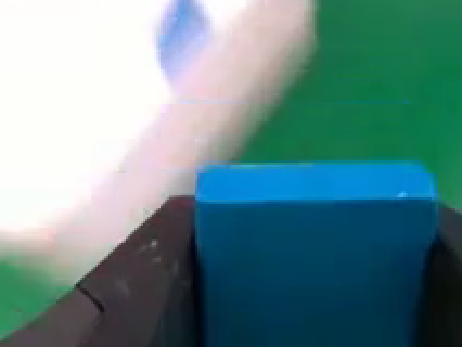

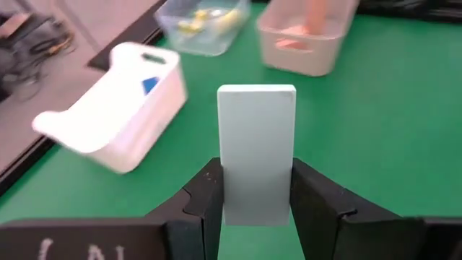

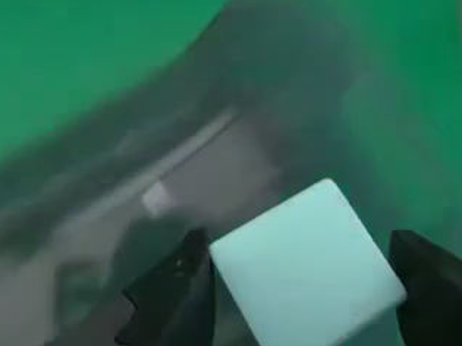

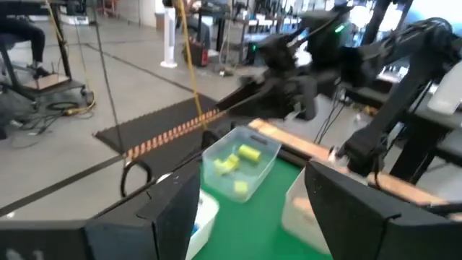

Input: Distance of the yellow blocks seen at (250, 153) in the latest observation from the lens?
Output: Approx. 65.2 cm
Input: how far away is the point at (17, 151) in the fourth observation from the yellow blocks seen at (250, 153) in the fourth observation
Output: Approx. 200.0 cm
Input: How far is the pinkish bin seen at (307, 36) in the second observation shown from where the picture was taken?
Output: Approx. 34.9 cm
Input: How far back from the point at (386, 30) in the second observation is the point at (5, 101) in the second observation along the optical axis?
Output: Approx. 137.5 cm
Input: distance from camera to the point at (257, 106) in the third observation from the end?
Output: Approx. 8.6 cm
